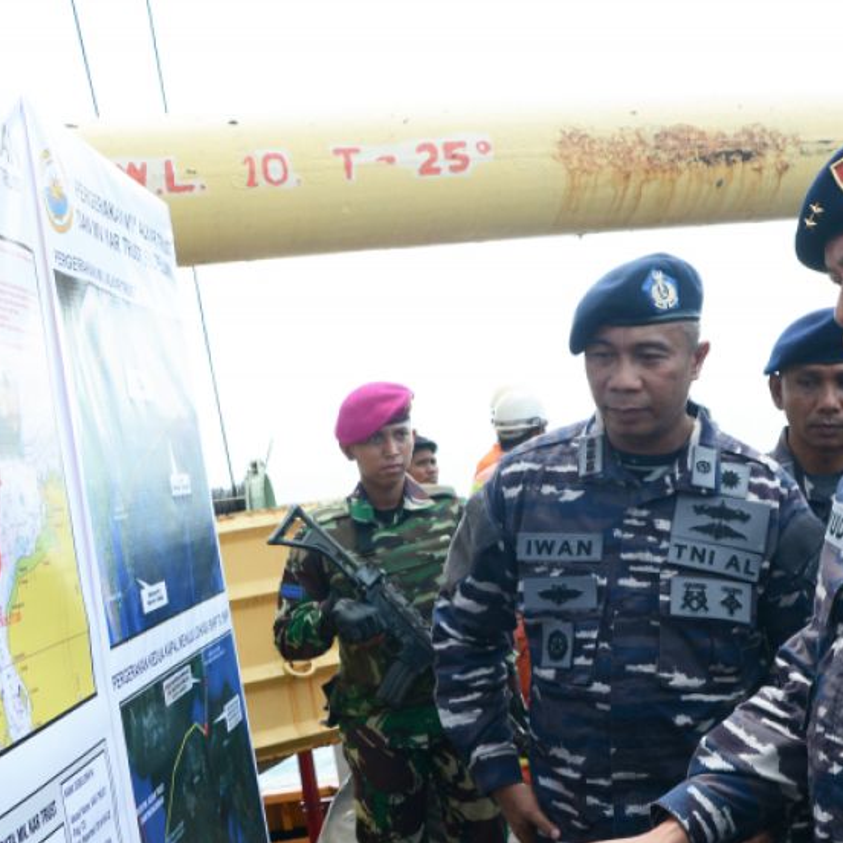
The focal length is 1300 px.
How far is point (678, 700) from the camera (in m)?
2.199
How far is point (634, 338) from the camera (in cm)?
225.7
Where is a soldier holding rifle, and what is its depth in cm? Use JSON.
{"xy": [396, 712], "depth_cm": 303.8}
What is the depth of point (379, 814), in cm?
301.0
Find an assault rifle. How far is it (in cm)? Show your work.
Location: (373, 597)
Opposite edges: (293, 507), (423, 672)
Apparent span = √((423 - 293)² + (672 - 507)²) = 210 px
Physical span ≈ 48.7 cm
Distance from the camera = focal length · physical span / apparent span = 1300 · 48.7 / 210 = 301.5 cm
